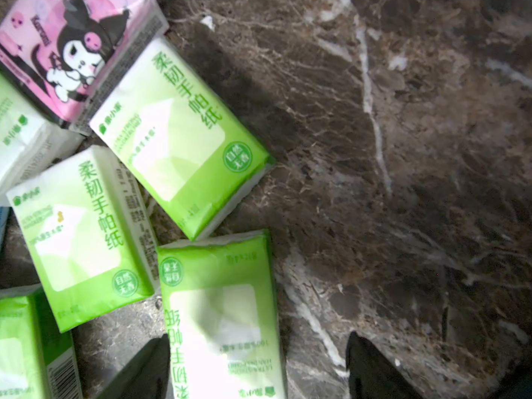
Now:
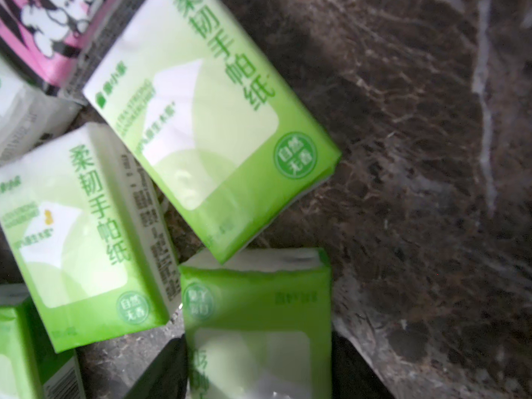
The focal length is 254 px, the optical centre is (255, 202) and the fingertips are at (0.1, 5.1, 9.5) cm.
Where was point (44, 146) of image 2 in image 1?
[59, 164]
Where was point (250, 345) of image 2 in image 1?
[211, 299]
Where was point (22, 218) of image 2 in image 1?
[39, 219]
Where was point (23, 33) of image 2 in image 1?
[47, 86]
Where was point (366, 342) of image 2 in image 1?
[313, 306]
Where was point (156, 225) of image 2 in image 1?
[143, 222]
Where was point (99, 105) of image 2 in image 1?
[101, 132]
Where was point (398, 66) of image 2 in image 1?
[313, 98]
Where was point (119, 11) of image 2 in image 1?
[116, 69]
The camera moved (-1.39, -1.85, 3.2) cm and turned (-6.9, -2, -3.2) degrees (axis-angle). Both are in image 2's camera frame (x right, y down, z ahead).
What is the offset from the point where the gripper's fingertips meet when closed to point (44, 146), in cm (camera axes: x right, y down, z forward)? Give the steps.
Match in image 1: (59, 164)
Lens distortion: small
Without the rotation = (59, 164) rotated by (6.9, 2, 3.2) degrees = (71, 123)
Parallax in x = 71 - 44 = 27 px
Pixels from centre = 71 - 255 = -184 px
Depth = (focal length · move right - pixels from centre · move ahead) / parallax = (254 · (-1.39) - (-184) · 3.2) / 27 = (-353.06 - (-588.8)) / 27 = 235.74 / 27 = 8.7 cm
Right of the camera = (x - centre x) · depth / focal length = (44 - 255) · 8.7 / 254 = -7.2 cm
Down from the camera = (y - centre y) · depth / focal length = (146 - 202) · 8.7 / 254 = -1.9 cm
From the fingertips = (right, down, depth) - fingertips = (-7.2, -1.9, 8.7) - (0.1, 5.1, 9.5) = (-7.3, -7.0, -0.8) cm
Is that point where the fingertips would close? no
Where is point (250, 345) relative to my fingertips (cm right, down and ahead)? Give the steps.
Match in image 1: (211, 299)
Lens distortion: small
Without the rotation = (211, 299) rotated by (6.9, 2, 3.2) degrees = (217, 263)
Parallax in y = 263 - 345 = -82 px
Pixels from centre = 263 - 202 = 61 px
Depth = (focal length · move down - pixels from centre · move ahead) / parallax = (254 · (-1.85) - 61 · 3.2) / (-82) = (-469.9 - 195.2) / (-82) = -665.1 / (-82) = 8.1 cm
Right of the camera ≈ -0.2 cm
Down from the camera ≈ 4.3 cm
From the fingertips = (right, down, depth) - fingertips = (-0.2, 4.3, 8.1) - (0.1, 5.1, 9.5) = (-0.3, -0.8, -1.4) cm
Is that point where the fingertips would close? maybe
